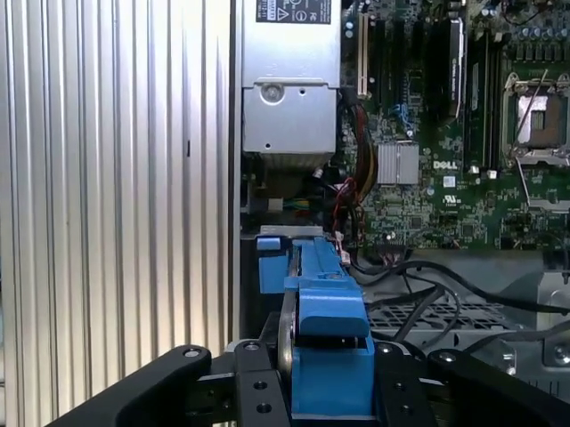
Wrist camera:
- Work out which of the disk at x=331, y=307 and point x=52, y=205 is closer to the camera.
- The disk at x=331, y=307
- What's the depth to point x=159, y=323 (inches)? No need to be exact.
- 16 inches
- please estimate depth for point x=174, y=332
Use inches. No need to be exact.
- 16 inches
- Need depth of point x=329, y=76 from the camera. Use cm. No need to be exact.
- 23 centimetres
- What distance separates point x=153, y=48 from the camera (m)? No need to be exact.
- 0.39 metres
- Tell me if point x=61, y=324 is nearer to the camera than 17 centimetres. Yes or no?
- No
